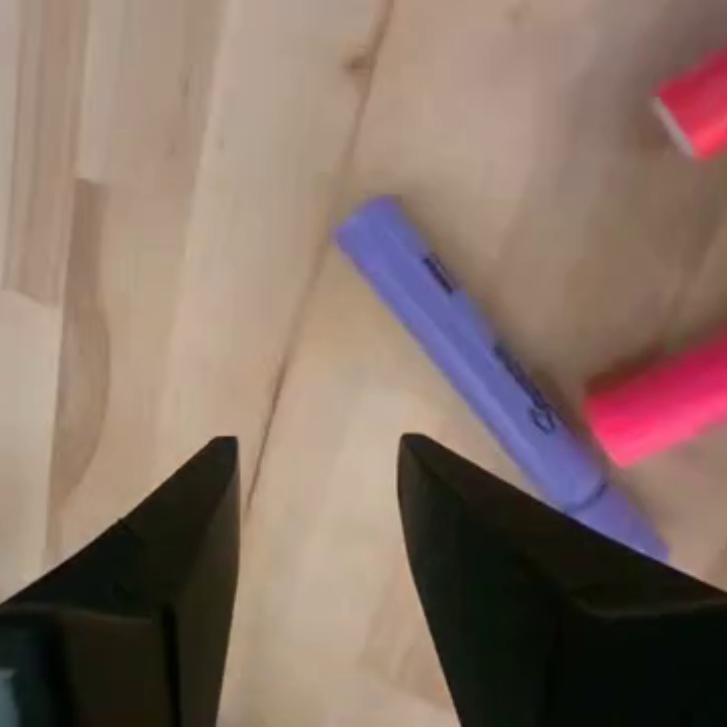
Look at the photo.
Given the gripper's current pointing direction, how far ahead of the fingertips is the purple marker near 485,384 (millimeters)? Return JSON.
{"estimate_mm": 67}

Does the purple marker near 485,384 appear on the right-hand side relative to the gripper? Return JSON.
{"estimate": true}

